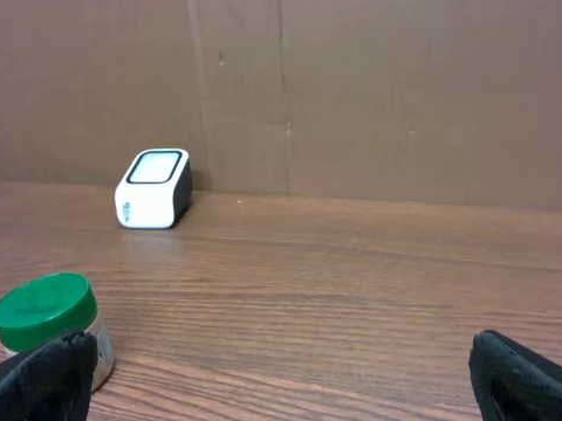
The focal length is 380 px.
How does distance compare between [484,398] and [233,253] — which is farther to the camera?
[233,253]

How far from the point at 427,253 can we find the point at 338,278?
0.126 meters

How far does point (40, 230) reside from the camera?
58.9 centimetres

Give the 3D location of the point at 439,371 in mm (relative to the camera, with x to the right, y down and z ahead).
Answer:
(131, 133, 308)

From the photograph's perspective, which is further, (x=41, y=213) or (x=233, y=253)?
(x=41, y=213)

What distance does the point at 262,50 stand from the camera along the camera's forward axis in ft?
1.875

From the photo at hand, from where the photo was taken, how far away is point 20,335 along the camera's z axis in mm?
265

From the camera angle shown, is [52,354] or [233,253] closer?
[52,354]

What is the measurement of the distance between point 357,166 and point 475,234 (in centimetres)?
20.3

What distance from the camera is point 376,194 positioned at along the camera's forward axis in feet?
2.033

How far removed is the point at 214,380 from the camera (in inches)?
12.39

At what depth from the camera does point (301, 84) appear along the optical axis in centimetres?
57.7

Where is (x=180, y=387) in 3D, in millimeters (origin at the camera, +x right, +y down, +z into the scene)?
(-81, 145, 311)

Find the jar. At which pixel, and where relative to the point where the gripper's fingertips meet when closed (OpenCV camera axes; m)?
(46, 322), offset (-0.166, 0.044, 0.173)

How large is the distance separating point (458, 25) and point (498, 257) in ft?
1.000

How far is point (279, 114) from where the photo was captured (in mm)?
607

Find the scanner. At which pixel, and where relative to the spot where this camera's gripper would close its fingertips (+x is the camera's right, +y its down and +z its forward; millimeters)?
[153, 186], offset (-187, -70, 463)

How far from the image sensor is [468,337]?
0.339 metres

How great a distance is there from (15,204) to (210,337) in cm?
55.1
